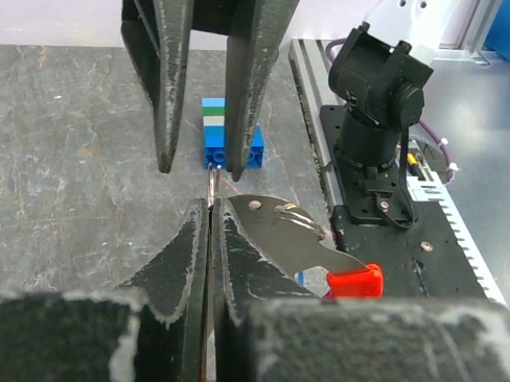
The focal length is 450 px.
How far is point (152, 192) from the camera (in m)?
0.474
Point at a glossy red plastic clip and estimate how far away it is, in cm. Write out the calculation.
Location: (355, 284)
Edge pixels: (327, 280), (383, 280)
Apparent size = 383 - 327 = 56 px
Actual size ≈ 2.0 cm
Depth = focal length * actual size / apparent size = 450 * 2.0 / 56 = 16.1 cm
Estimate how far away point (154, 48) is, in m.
0.175
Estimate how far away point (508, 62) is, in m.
0.720
